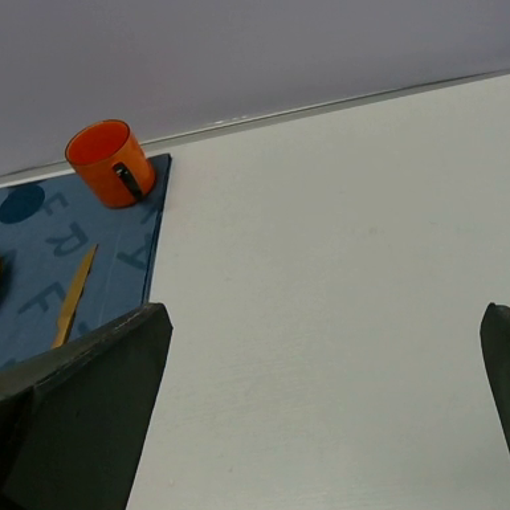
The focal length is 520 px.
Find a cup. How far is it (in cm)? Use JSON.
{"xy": [106, 156], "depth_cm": 69.0}
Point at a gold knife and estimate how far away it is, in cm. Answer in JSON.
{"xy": [77, 286], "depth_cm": 61.6}
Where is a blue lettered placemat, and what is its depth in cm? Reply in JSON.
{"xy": [41, 227], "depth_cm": 70.3}
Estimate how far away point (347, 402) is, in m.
0.46
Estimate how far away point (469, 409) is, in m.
0.44
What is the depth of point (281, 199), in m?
0.65
